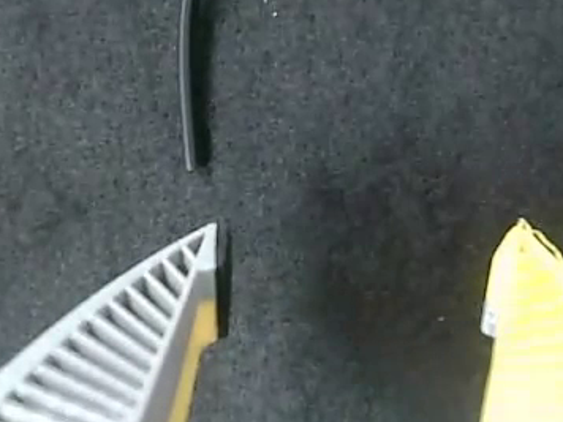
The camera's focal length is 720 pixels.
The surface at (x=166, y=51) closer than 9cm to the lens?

nope

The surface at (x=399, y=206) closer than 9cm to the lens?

nope

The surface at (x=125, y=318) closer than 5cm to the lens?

nope

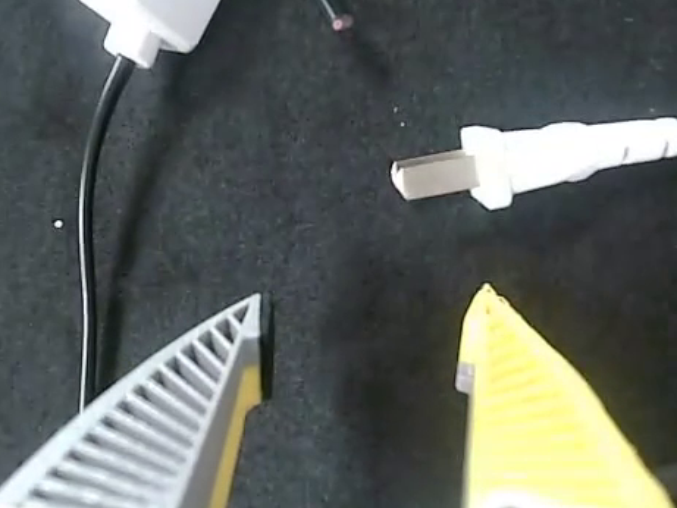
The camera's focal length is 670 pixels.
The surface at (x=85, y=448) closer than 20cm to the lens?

yep

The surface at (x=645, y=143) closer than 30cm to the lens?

yep

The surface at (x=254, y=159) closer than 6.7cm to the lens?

nope

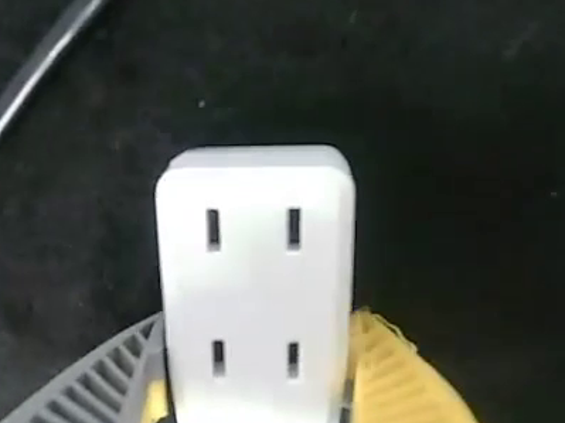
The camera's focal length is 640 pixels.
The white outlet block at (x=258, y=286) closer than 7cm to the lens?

nope

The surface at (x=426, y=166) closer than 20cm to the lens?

yep

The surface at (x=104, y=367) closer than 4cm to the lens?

nope

